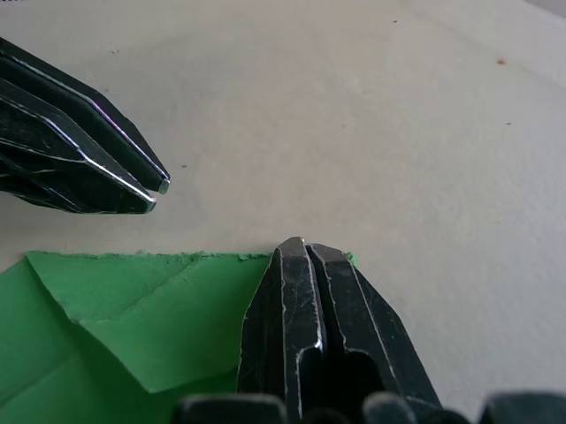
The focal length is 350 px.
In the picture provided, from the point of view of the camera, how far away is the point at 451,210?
0.386 feet

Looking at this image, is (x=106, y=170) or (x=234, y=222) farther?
(x=234, y=222)

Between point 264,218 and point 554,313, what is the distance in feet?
0.298

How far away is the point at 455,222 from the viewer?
115mm

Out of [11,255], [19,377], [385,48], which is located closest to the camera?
[19,377]

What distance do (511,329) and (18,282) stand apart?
0.141 meters

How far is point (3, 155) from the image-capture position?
0.086 meters

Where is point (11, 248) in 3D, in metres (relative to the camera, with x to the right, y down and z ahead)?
(-0.085, 0.012, 0.107)

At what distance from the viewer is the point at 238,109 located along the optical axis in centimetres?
14.2

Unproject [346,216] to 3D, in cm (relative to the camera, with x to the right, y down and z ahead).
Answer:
(2.1, 0.2, 11.6)

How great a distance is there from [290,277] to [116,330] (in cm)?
5.1

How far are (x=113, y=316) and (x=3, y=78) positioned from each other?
7.0 centimetres

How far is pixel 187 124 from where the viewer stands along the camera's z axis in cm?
13.7

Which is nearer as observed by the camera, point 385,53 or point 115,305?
point 115,305

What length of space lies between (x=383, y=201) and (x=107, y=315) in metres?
0.091

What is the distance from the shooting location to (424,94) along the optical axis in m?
0.148

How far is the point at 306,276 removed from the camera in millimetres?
73

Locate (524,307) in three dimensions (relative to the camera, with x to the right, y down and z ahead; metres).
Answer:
(0.071, 0.029, 0.100)

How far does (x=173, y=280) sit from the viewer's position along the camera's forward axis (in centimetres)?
9.9

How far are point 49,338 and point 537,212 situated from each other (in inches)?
6.08

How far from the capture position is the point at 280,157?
0.129 meters

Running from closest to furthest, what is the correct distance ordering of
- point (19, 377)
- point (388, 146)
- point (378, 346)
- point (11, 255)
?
point (378, 346) → point (19, 377) → point (11, 255) → point (388, 146)

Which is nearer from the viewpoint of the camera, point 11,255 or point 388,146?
point 11,255
